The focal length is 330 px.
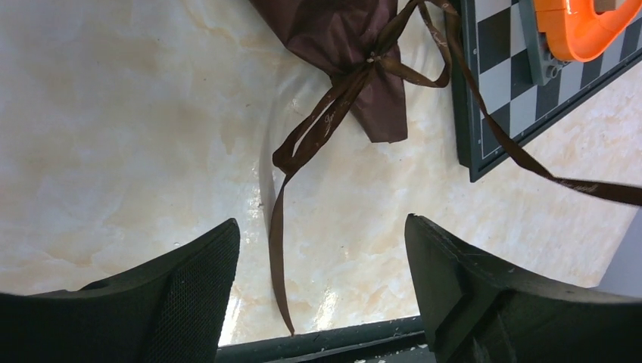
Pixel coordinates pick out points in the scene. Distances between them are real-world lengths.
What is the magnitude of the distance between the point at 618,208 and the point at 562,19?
510mm

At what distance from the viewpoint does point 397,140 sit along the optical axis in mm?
214

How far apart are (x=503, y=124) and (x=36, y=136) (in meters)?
0.299

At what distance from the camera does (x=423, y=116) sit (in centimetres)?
24.6

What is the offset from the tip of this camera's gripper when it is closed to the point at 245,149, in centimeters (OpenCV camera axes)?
(-4.5, -3.7, 3.4)

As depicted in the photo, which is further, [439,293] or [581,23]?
[581,23]

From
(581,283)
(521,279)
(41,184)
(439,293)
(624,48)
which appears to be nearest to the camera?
(521,279)

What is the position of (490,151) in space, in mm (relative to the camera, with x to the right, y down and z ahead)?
(137, -25, 271)

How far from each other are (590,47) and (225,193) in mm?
286

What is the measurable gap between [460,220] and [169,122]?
0.271 metres

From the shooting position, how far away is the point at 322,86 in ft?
0.638

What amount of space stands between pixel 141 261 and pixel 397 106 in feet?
0.561

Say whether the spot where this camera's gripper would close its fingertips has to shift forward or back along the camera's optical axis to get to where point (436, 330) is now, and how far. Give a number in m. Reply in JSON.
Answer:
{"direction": "back", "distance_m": 0.040}

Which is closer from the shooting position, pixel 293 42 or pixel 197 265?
pixel 197 265

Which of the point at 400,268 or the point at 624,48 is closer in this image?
the point at 400,268

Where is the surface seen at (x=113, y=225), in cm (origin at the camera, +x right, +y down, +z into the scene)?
(-10.6, 2.2, 16.1)

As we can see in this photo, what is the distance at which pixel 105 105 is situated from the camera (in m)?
0.143

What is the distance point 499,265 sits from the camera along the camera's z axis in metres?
0.090

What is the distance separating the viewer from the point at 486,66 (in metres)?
0.233

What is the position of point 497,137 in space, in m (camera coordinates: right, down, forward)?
(0.141, -0.037, 0.268)

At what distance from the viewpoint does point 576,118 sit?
0.373m

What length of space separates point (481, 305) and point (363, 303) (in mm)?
220

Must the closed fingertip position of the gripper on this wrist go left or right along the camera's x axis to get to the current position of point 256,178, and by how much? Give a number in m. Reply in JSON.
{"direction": "left", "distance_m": 0.041}

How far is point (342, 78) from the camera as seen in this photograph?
169mm

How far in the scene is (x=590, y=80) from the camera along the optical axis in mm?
317

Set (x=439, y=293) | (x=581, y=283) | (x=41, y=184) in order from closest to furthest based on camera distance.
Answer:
(x=439, y=293), (x=41, y=184), (x=581, y=283)

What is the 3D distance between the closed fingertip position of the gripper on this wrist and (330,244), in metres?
0.096
